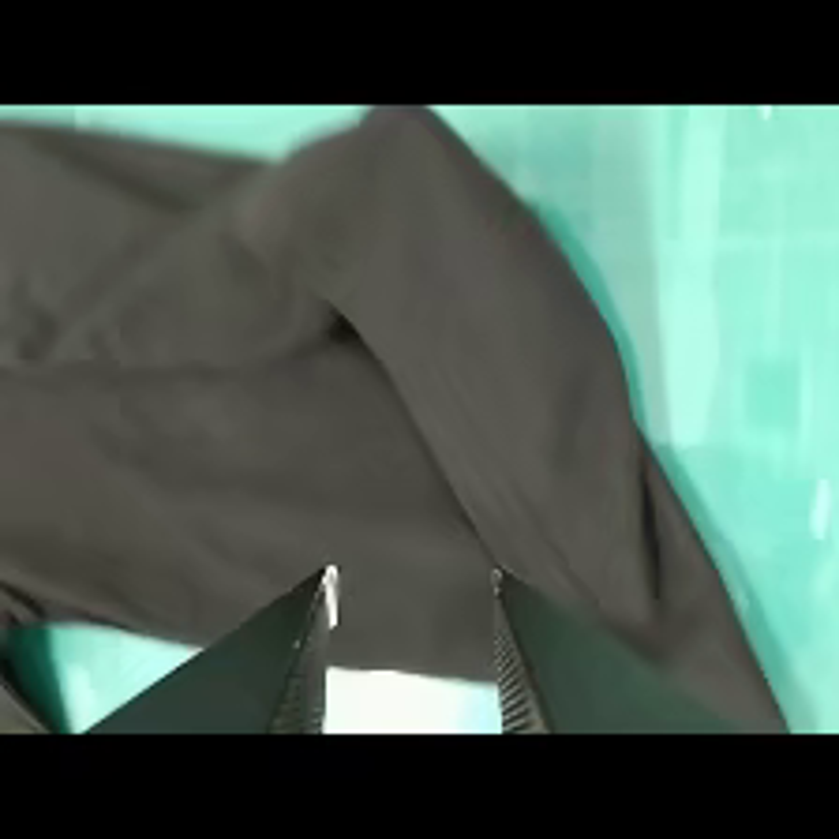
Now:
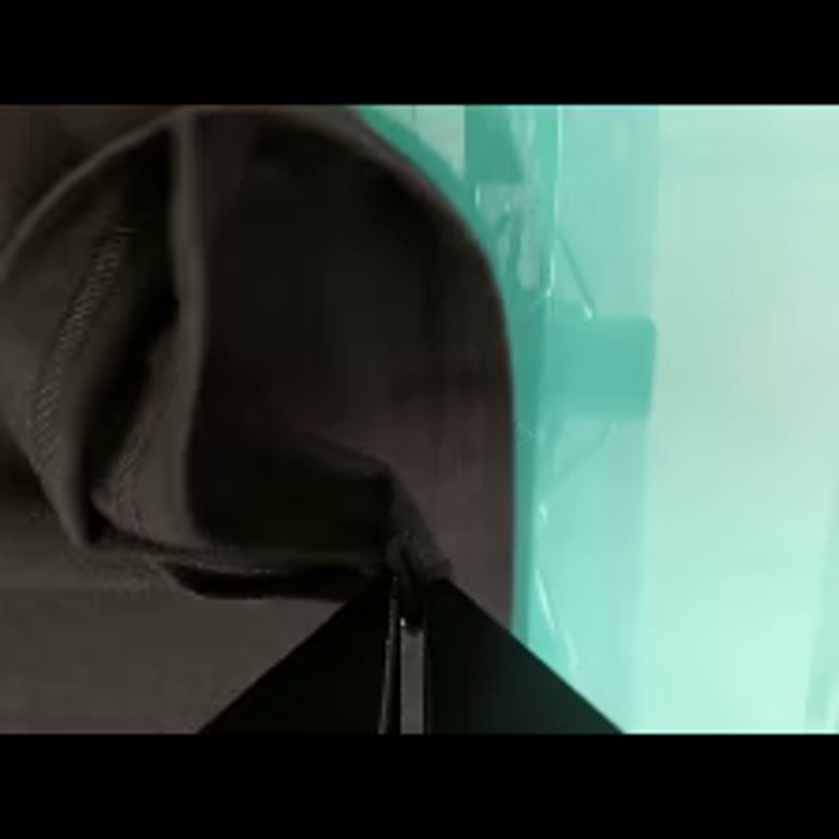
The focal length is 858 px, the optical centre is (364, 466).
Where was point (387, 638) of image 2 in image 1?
on the gripper
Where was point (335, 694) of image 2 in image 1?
on the gripper
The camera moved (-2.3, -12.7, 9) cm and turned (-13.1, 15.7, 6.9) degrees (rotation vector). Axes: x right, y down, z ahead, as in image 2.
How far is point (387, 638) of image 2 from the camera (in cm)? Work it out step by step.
Match in image 1: it moves with the camera, so can't triangulate
Estimated depth ≈ 13.3 cm
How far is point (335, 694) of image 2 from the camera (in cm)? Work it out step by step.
Match in image 1: it moves with the camera, so can't triangulate
Estimated depth ≈ 11.3 cm
